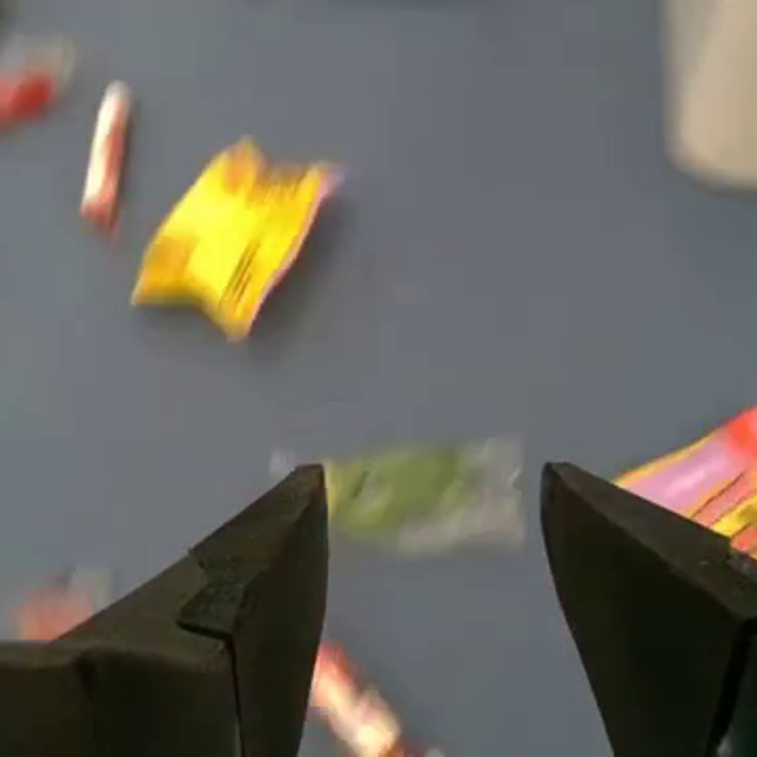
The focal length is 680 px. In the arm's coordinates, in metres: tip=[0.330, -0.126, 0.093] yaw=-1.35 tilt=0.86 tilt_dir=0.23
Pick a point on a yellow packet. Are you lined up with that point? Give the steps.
Yellow packet: at (223, 249)
Going straight down, the gripper lands at: (405, 624)
Error right in the image ≈ -0.062 m
Error up in the image ≈ 0.124 m
Image right, in the arm's axes = (cos(yaw), sin(yaw)) = (cos(-1.35), sin(-1.35)) = (0.219, -0.976)
Image up, in the arm's axes = (-sin(yaw), cos(yaw)) = (0.976, 0.219)
Move = error right · image right + error up · image up = -0.062 · (0.219, -0.976) + 0.124 · (0.976, 0.219) = (0.107, 0.088) m
Target = tip + move = (0.330, -0.126) + (0.107, 0.088) = (0.437, -0.038) m
Distance to move = √(0.107² + 0.088²) = 0.139 m
Lined up (within 0.02 m)? 0.139 ≥ 0.02, so no
